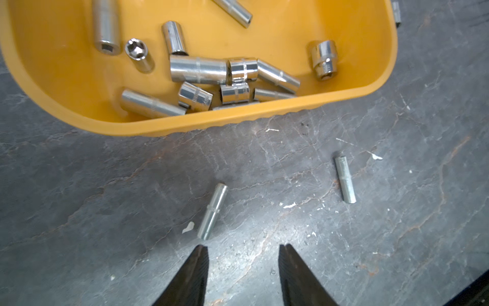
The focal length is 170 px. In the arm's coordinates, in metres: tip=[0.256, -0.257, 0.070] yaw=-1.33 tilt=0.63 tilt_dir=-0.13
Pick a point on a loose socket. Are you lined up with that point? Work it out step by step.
Loose socket: at (212, 211)
Spot straight below the gripper: (224, 221)
Offset right in the image ≈ -0.011 m
Offset up in the image ≈ 0.010 m
Image right, in the arm's axes = (cos(yaw), sin(yaw)) = (cos(-1.33), sin(-1.33)) = (0.238, -0.971)
Image up, in the arm's axes = (-sin(yaw), cos(yaw)) = (0.971, 0.238)
Move = offset right × image right + offset up × image up = -0.011 × (0.238, -0.971) + 0.010 × (0.971, 0.238) = (0.007, 0.013) m
Target = tip + move = (0.256, -0.257) + (0.007, 0.013) = (0.263, -0.244) m
Distance to move = √(0.007² + 0.013²) = 0.015 m
Lined up (within 0.02 m)? 0.015 < 0.02, so yes
